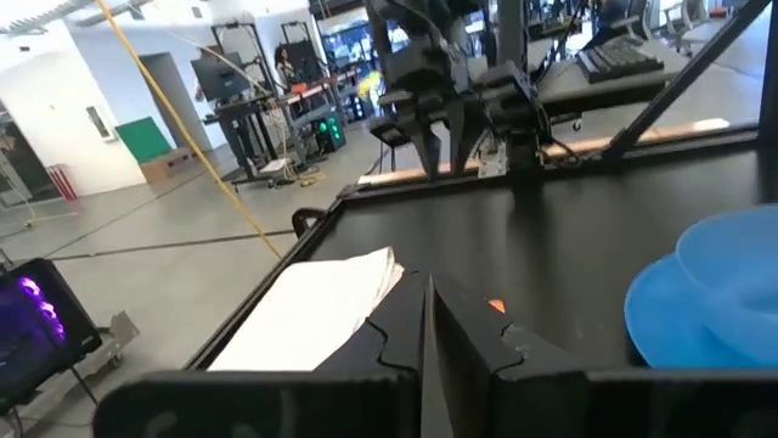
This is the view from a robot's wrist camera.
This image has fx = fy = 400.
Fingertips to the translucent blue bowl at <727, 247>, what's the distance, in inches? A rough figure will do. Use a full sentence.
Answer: The translucent blue bowl at <727, 247> lies roughly 14 in from the fingertips.
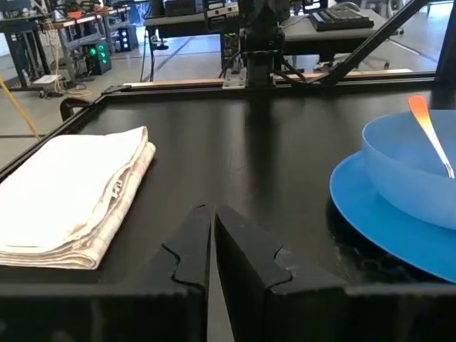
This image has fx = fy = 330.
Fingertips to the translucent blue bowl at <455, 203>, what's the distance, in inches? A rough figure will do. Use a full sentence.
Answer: The translucent blue bowl at <455, 203> lies roughly 10 in from the fingertips.
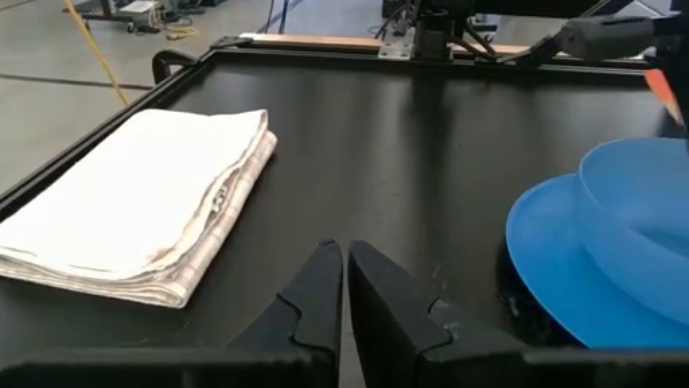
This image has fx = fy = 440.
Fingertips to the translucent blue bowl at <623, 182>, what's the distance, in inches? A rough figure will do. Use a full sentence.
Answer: The translucent blue bowl at <623, 182> lies roughly 14 in from the fingertips.
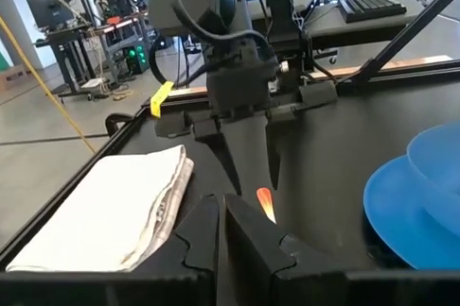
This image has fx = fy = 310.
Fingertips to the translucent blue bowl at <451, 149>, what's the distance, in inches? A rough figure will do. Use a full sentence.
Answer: The translucent blue bowl at <451, 149> lies roughly 14 in from the fingertips.
